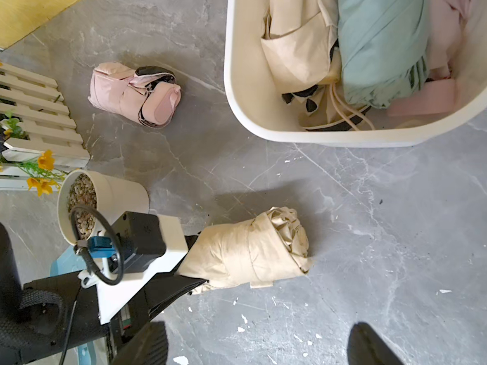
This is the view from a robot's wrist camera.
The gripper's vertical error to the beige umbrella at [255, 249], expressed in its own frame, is 9 centimetres down.
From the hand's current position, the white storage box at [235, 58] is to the left.
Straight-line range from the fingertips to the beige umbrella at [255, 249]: 18 centimetres.
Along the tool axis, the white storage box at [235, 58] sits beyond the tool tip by 16 centimetres.
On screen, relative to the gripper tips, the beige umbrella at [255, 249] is higher.
